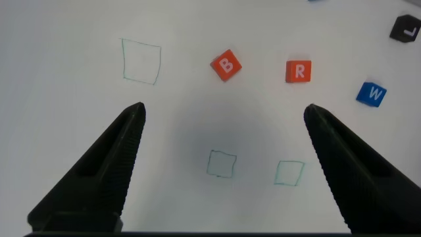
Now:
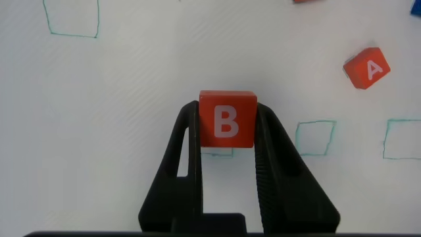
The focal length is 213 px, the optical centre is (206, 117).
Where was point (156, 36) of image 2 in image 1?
[194, 90]
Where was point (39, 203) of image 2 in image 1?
hidden
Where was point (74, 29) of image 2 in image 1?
[140, 78]
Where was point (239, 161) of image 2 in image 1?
[236, 183]
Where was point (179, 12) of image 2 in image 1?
[212, 77]
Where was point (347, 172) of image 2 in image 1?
[310, 200]
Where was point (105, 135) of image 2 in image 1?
[144, 153]
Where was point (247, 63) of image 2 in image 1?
[251, 116]
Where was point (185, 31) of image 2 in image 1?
[214, 90]
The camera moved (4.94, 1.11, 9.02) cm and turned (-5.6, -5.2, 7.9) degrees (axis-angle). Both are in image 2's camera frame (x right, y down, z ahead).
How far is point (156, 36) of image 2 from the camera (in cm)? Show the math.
In image 1: (194, 90)
Lens distortion: small
With the camera's turn undone = (194, 90) rotated by (5.6, 5.2, -7.9) degrees = (208, 69)
Disparity in x = 208 - 156 = 52 px
Pixels from centre = 208 - 206 = 2 px
Depth = (focal length * move right - pixels from centre * move ahead) / disparity = (213 * 4.94 - 2 * 9.02) / 52 = (1052.22 - 18.04) / 52 = 1034.18 / 52 = 19.9 cm
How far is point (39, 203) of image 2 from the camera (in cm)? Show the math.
In image 1: hidden, so can't triangulate
Depth by eye: about 22.7 cm
